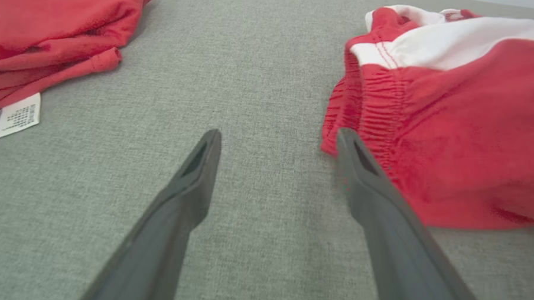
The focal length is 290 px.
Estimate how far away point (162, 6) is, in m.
0.307
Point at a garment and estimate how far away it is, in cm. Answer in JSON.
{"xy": [487, 141], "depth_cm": 14.0}
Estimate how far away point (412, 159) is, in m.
0.149
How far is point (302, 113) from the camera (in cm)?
19.6
